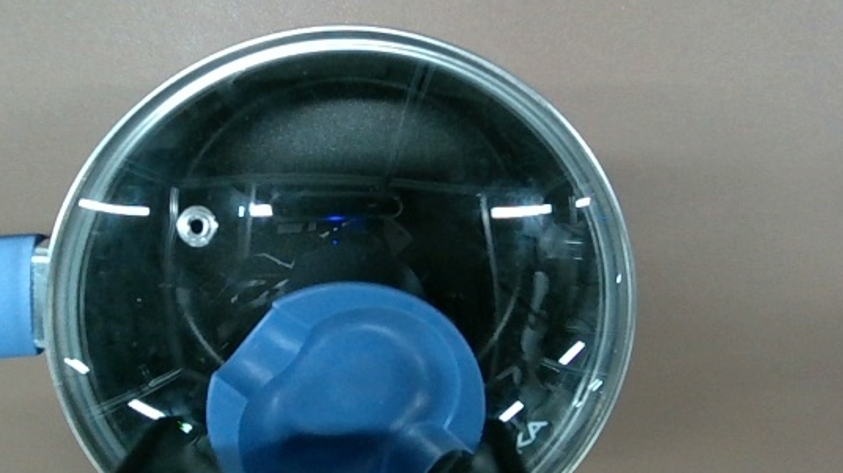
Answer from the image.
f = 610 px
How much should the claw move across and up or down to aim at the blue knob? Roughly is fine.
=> right: 4 millimeters, up: 20 millimeters
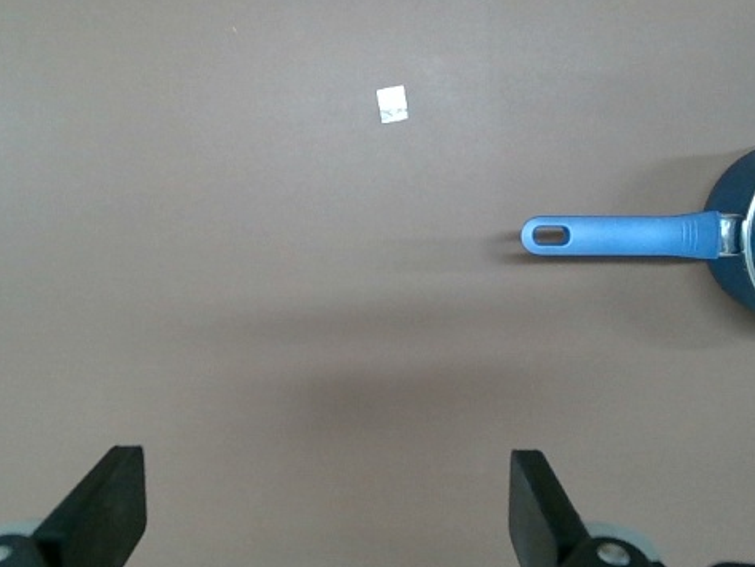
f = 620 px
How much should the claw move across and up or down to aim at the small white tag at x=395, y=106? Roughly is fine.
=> right: 33 millimeters, up: 137 millimeters
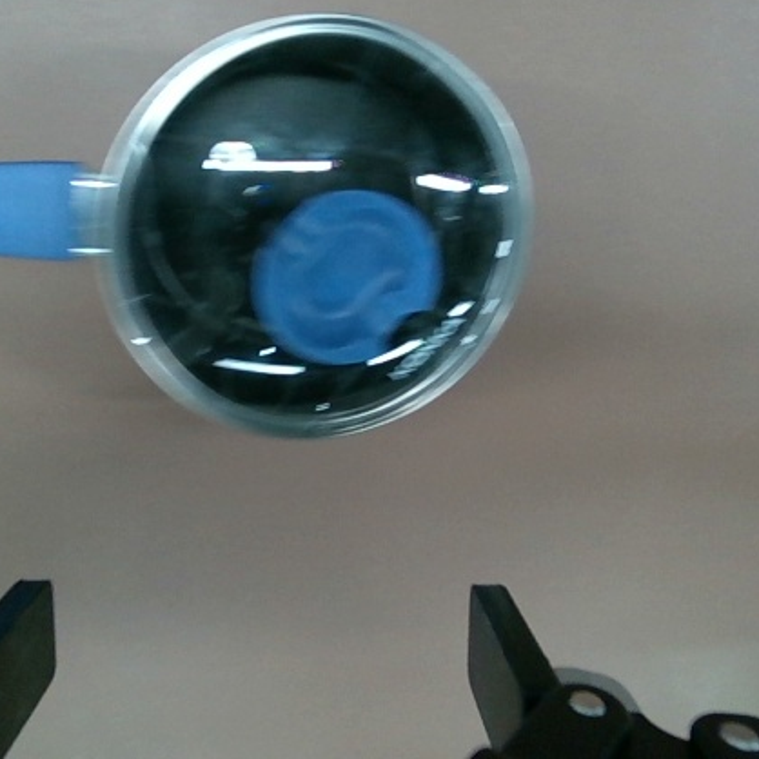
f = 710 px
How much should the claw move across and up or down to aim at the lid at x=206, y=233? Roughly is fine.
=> left: 30 millimeters, up: 90 millimeters
